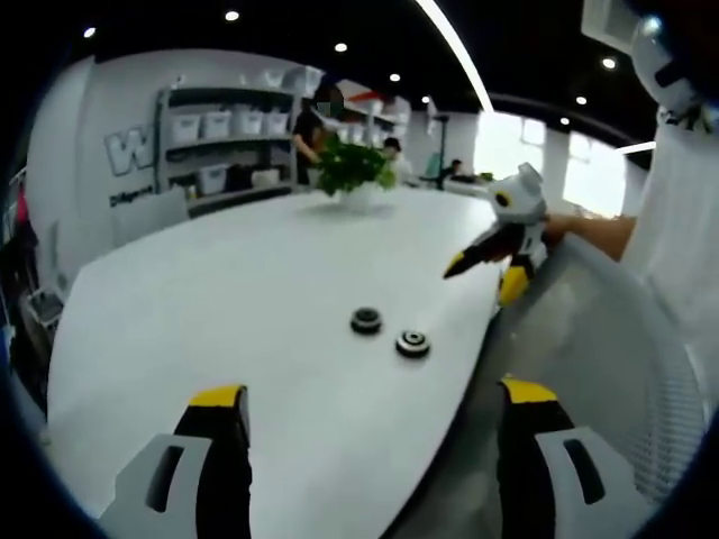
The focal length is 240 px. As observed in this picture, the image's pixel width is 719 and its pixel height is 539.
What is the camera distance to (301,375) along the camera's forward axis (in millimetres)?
246

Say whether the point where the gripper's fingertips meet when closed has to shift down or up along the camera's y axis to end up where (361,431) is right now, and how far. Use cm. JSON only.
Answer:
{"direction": "down", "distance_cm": 8.9}

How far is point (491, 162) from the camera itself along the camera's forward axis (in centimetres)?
412.4

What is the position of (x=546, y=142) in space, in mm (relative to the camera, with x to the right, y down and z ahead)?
(3677, -2742, 3274)

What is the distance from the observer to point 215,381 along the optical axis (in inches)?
8.54

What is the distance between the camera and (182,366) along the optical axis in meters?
0.221

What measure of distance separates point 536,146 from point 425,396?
17.885 ft

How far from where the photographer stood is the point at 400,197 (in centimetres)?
135.4

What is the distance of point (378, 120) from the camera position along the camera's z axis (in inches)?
136.85

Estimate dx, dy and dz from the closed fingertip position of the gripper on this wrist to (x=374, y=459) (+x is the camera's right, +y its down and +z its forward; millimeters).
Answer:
(3, 104, 49)

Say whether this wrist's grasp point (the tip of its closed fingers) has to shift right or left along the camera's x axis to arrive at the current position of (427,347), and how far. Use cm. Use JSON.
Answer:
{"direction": "right", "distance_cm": 7.1}

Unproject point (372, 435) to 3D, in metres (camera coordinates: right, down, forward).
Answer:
(0.005, 0.149, 0.187)

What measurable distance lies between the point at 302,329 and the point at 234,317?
0.117 metres

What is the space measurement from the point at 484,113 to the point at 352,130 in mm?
3123

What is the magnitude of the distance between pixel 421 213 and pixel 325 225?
45.4cm

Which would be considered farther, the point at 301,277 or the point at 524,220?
the point at 301,277

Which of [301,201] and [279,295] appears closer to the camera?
[279,295]

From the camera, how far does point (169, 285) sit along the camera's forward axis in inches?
14.95

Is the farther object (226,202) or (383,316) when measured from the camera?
(226,202)

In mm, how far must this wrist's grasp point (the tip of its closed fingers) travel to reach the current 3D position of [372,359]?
166

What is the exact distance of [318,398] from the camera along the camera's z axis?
222mm

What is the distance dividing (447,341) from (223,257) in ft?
1.731

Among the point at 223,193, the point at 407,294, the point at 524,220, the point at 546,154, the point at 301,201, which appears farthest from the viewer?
the point at 546,154

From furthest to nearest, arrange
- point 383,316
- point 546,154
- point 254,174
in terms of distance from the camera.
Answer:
point 546,154 → point 254,174 → point 383,316

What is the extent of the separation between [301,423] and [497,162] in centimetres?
537.7

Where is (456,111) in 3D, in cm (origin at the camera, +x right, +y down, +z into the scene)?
(200.1, -367.2, 414.9)

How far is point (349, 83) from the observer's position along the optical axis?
302.4 centimetres
